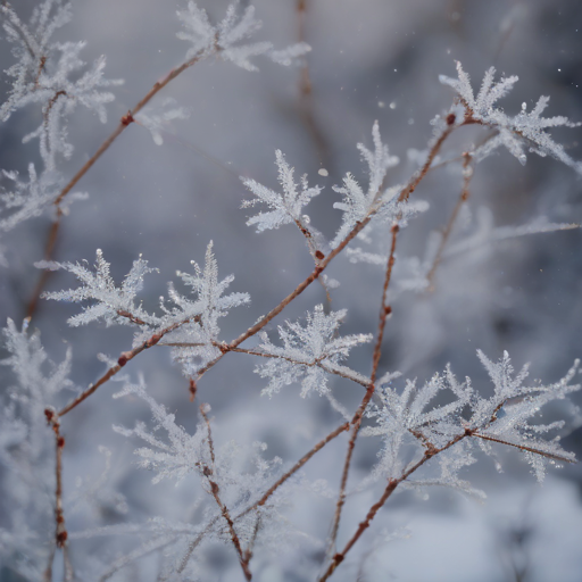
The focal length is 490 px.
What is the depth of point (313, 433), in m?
0.121
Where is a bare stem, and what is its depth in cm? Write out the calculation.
Position in the image: (59, 487)
Edge pixels: (57, 420), (60, 547)
Size in the image = sqrt((60 - 57)^2 + (547 - 420)^2) = 127 px
Actual size ≈ 2.5 cm
Distance = focal length * actual size / size in the image = 490 * 2.5 / 127 = 9.6 cm
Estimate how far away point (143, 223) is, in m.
0.116
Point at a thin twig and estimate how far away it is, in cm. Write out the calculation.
Position in the image: (367, 395)
Edge pixels: (331, 549), (397, 224)
Size in the image = sqrt((397 - 331)^2 + (549 - 224)^2) = 332 px
Actual size ≈ 5.9 cm
Distance = focal length * actual size / size in the image = 490 * 5.9 / 332 = 8.7 cm
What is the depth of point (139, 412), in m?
0.118
